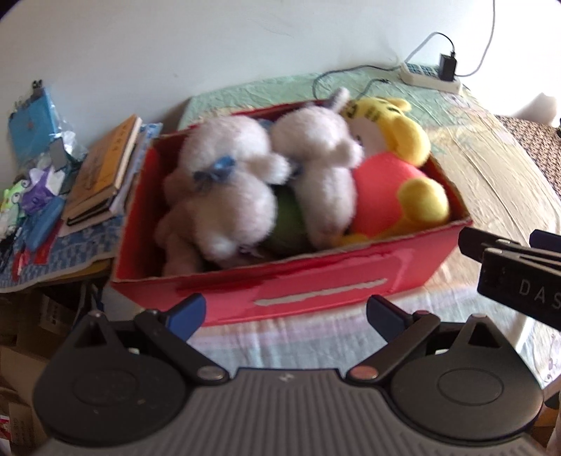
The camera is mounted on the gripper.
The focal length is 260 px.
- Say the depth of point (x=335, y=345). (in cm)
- 24.6 centimetres
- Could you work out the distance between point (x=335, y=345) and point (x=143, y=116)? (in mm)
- 741 millimetres
